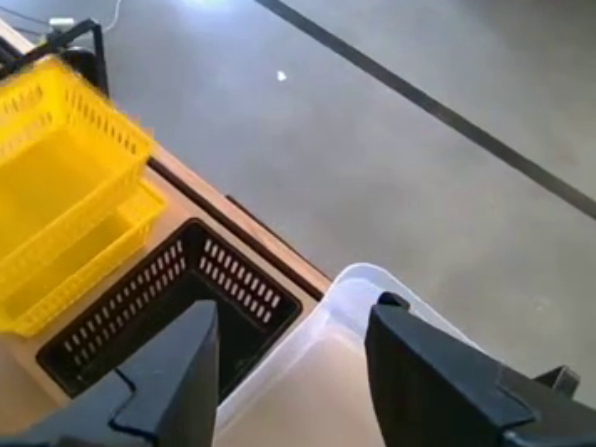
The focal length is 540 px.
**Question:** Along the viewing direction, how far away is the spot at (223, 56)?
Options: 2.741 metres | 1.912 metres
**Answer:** 1.912 metres

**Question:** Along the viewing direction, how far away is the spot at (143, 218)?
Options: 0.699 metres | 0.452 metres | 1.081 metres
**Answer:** 0.452 metres

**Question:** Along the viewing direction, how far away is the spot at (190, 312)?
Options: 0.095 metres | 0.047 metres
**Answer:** 0.095 metres

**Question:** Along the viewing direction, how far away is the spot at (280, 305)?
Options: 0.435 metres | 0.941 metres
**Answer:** 0.435 metres

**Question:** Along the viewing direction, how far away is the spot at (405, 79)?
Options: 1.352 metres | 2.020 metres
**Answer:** 2.020 metres

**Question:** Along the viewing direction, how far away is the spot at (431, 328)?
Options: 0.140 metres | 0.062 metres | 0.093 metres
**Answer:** 0.093 metres

